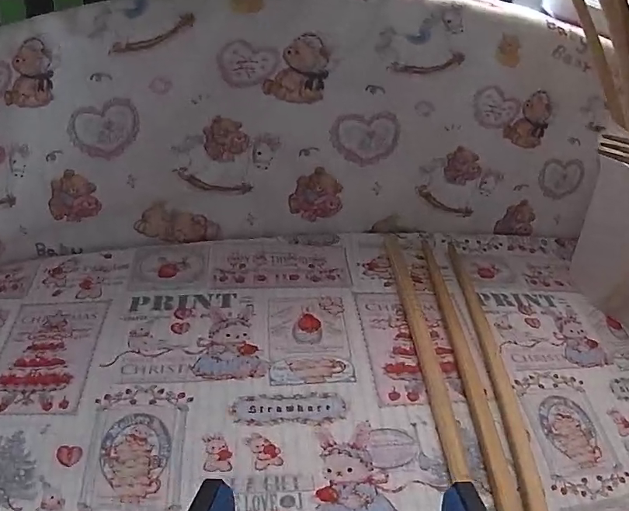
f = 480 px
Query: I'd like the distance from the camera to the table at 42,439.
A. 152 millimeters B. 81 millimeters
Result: A
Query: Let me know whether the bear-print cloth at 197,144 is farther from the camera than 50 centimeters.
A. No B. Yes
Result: A
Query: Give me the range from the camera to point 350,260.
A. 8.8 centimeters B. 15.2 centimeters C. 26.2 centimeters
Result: C
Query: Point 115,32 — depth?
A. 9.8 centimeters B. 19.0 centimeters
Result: B
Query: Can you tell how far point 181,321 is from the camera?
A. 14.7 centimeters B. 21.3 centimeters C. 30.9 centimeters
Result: B
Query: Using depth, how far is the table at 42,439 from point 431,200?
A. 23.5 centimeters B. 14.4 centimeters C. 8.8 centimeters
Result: A
